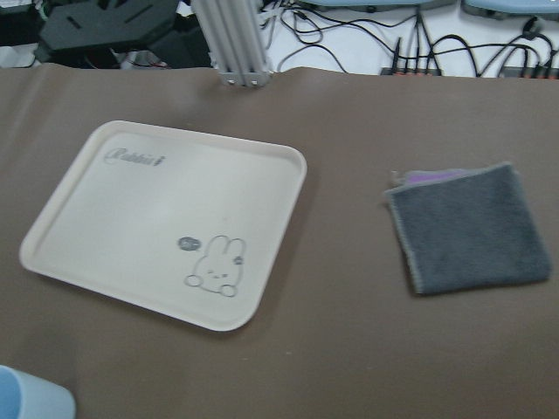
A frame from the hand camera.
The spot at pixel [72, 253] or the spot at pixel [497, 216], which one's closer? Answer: The spot at pixel [497, 216]
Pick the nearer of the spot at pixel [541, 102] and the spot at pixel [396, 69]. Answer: The spot at pixel [541, 102]
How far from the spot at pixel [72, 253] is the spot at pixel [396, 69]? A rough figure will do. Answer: ~0.51 m
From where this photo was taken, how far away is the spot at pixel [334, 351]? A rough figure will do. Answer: ~0.37 m
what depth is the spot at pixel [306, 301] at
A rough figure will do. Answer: ~0.40 m
